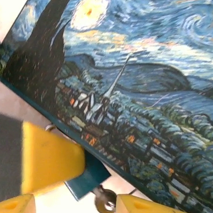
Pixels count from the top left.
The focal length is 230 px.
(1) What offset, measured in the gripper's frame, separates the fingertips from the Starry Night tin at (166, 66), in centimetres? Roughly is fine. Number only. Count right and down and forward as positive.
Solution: [3, -5, 2]
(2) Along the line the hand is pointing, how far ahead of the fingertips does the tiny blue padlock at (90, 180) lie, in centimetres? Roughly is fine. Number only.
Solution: 3
